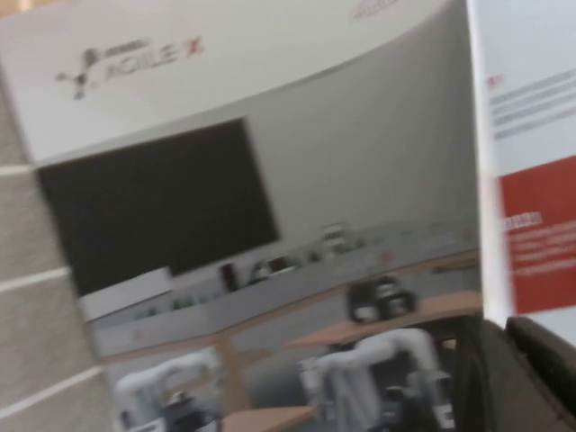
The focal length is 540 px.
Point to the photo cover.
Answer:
(270, 225)

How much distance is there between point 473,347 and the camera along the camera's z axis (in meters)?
0.099

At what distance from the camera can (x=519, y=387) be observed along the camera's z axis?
0.272 ft

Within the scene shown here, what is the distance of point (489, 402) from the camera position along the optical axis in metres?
0.081

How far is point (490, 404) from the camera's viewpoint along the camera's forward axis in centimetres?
8.0

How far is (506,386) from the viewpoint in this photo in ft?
0.273

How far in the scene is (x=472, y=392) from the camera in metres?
0.098

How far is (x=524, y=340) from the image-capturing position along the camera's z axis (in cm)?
9.9
